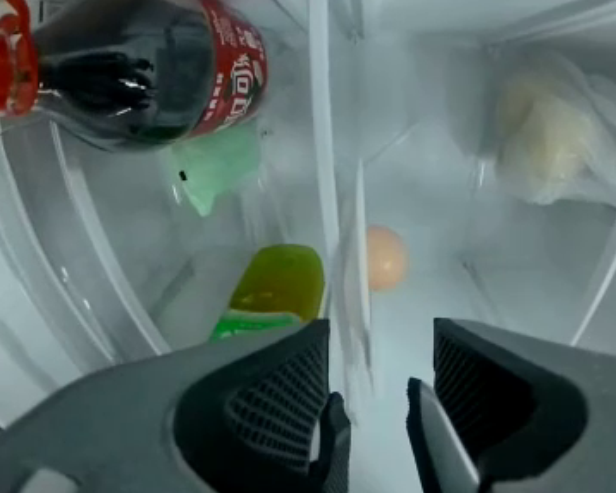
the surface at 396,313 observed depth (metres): 0.39
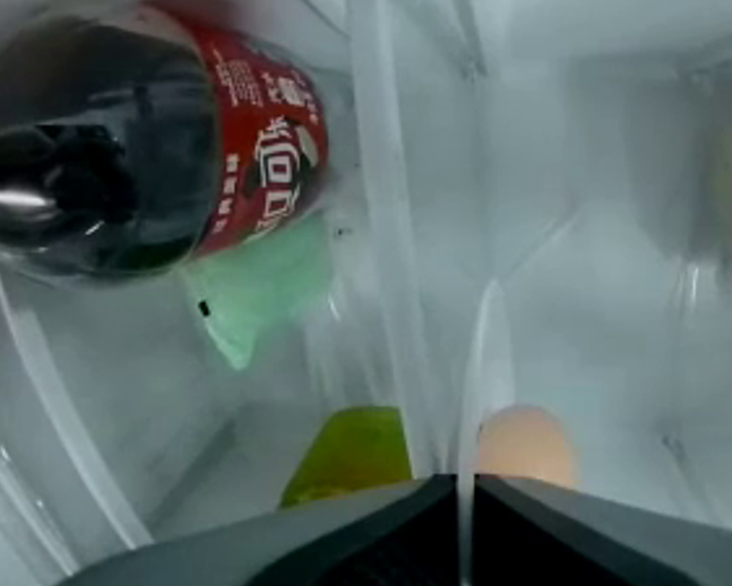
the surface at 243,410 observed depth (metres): 0.46
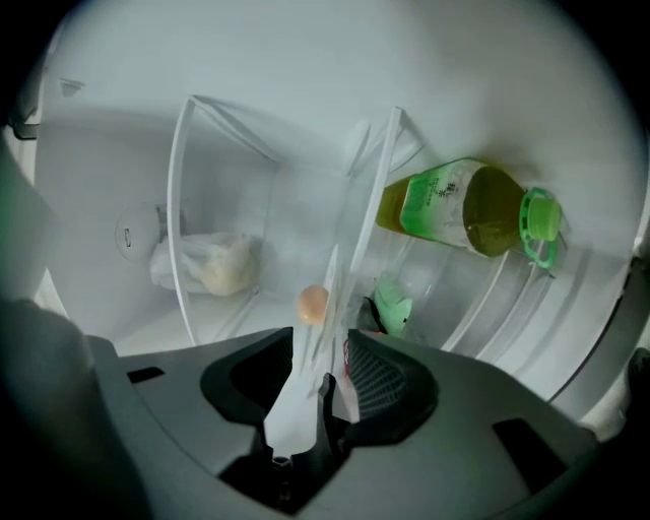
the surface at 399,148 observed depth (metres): 0.14
